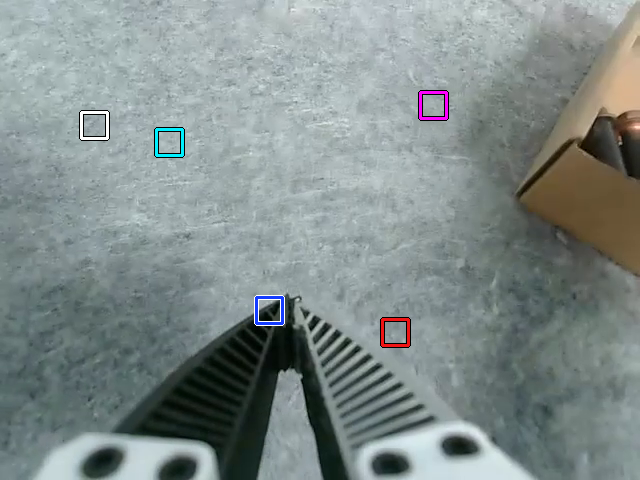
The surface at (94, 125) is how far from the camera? approximately 23cm
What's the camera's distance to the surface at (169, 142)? approximately 23cm
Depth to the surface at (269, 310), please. approximately 12cm
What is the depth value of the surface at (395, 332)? approximately 19cm
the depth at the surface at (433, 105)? approximately 25cm
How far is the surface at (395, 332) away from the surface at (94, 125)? approximately 18cm
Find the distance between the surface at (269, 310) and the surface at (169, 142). approximately 14cm
